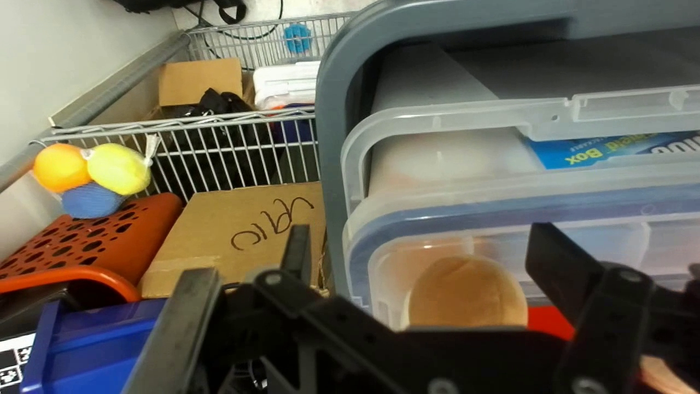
- camera-to-surface at (x=595, y=15) distance: 0.205 m.
- camera-to-surface at (x=309, y=80) distance: 0.929 m.
- camera-to-surface at (x=465, y=287) distance: 0.161 m.
- camera-to-surface at (x=69, y=29) distance: 0.759 m.
- camera-to-surface at (x=87, y=374) distance: 0.346 m.
- camera-to-surface at (x=58, y=314) distance: 0.407 m.
- the surface at (x=228, y=300) depth (from camera): 0.112 m.
- the surface at (x=595, y=15) ↔ the surface at (x=87, y=374) distance: 0.451 m.
